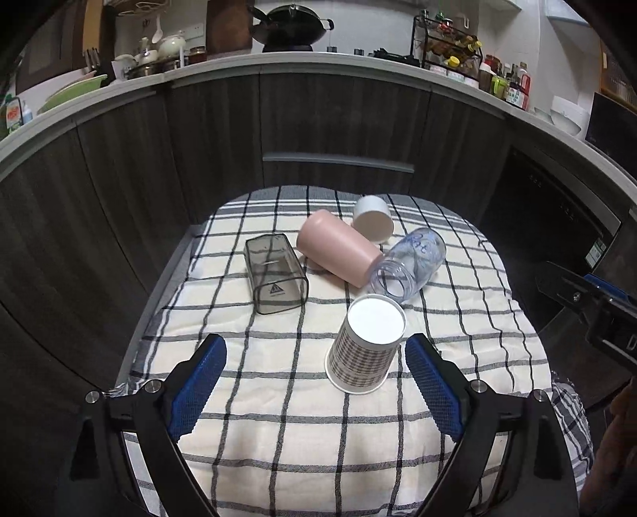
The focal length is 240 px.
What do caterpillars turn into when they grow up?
Caterpillars turn into butterflies or moths.
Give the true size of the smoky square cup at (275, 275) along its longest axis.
Roughly 10.5 cm at its longest.
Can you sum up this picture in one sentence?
Several cups are grouped on a table with a checked cloth in a kitchen, seen from above a gripper with blue pads.
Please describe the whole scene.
A table covered by a white cloth with dark checked lines stands in a kitchen, with a handful of cups on it, some upright and some on their sides. Behind it, dark wood-grain cabinets curve under a pale counter that holds cookware, bottles and bowls. Two gripper jaws with blue pads reach in from the bottom of the view.
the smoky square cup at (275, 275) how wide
6.5 cm
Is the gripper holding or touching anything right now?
No, its jaws are open and empty.
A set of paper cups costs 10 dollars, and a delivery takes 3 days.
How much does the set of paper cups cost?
The set of paper cups costs 10 dollars.
